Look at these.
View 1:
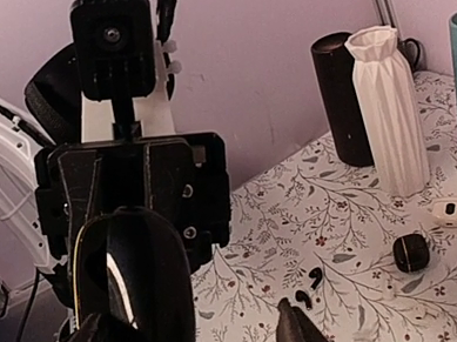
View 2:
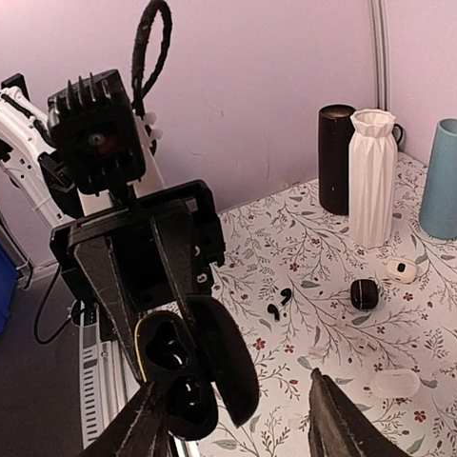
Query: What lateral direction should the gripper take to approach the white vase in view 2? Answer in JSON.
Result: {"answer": "right"}
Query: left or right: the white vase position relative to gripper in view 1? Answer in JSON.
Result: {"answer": "right"}
